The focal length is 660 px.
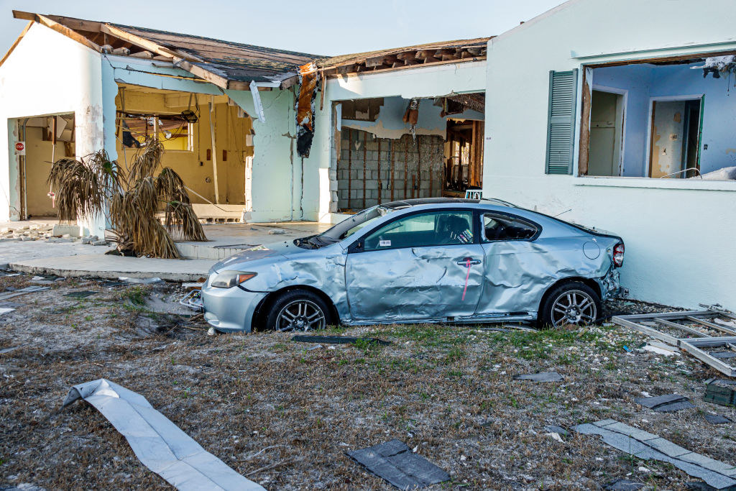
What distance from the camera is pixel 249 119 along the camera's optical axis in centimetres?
1905

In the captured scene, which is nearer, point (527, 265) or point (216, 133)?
point (527, 265)

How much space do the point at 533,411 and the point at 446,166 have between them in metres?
15.8

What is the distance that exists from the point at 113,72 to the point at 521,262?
978 cm

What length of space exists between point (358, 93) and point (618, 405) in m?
10.6

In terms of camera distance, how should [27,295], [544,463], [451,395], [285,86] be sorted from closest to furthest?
[544,463]
[451,395]
[27,295]
[285,86]

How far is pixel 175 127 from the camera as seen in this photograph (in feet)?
65.4

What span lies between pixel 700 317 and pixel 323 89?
988cm

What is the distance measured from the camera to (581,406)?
4.64 m

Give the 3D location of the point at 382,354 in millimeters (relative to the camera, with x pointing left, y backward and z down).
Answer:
(-127, -5695, 940)

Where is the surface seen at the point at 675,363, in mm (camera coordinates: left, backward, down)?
(-2641, -5691, 1013)

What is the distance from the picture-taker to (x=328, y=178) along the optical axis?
1515cm

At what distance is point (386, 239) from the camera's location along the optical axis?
6656mm

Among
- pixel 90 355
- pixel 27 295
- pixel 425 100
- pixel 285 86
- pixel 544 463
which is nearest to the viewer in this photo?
pixel 544 463

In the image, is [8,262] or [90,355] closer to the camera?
[90,355]

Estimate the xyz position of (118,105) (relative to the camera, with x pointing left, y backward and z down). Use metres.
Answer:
(7.00, -18.62, -3.94)

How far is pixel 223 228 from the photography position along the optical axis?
13.8 m

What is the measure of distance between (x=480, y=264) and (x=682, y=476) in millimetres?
3293

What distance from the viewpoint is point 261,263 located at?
6.41m

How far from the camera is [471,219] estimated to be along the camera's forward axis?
6844mm

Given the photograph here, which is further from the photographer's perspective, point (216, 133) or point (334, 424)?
point (216, 133)

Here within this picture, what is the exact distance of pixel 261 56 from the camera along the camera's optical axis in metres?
16.5

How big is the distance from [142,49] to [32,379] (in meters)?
10.6
